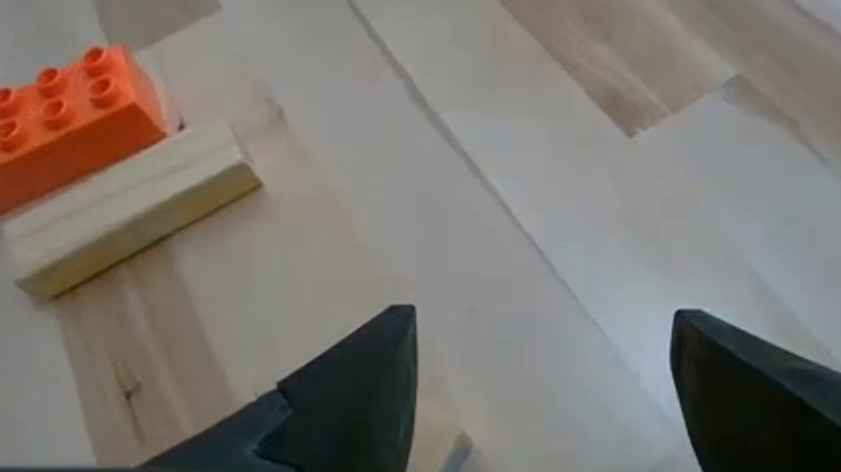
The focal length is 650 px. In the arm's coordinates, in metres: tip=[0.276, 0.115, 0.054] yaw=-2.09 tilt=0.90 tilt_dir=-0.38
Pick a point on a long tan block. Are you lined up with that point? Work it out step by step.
Long tan block: pixel (164, 188)
Spot straight below the gripper: (575, 420)
Gap right in the picture ≈ -0.118 m
Gap up in the picture ≈ 0.068 m
Picture right, in the arm's axes = (cos(yaw), sin(yaw)) = (cos(-2.09), sin(-2.09)) = (-0.496, -0.868)
Picture up, in the arm's axes = (-sin(yaw), cos(yaw)) = (0.868, -0.496)
Move = gap right * picture right + gap up * picture up = -0.118 * (-0.496, -0.868) + 0.068 * (0.868, -0.496) = (0.118, 0.069) m
New position = tip + move = (0.276, 0.115) + (0.118, 0.069) = (0.394, 0.184) m
Distance to move = sqrt(0.118^2 + 0.069^2) = 0.137 m
Lined up (within 0.02 m)? 0.137 >= 0.02, so no
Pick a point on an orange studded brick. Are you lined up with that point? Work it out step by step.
Orange studded brick: pixel (52, 128)
Spot straight below the gripper: (575, 420)
Gap right in the picture ≈ -0.161 m
Gap up in the picture ≈ 0.091 m
Picture right, in the arm's axes = (cos(yaw), sin(yaw)) = (cos(-2.09), sin(-2.09)) = (-0.496, -0.868)
Picture up, in the arm's axes = (-sin(yaw), cos(yaw)) = (0.868, -0.496)
Move = gap right * picture right + gap up * picture up = -0.161 * (-0.496, -0.868) + 0.091 * (0.868, -0.496) = (0.159, 0.095) m
New position = tip + move = (0.276, 0.115) + (0.159, 0.095) = (0.435, 0.210) m
Distance to move = sqrt(0.159^2 + 0.095^2) = 0.185 m
Lined up (within 0.02 m)? 0.185 >= 0.02, so no
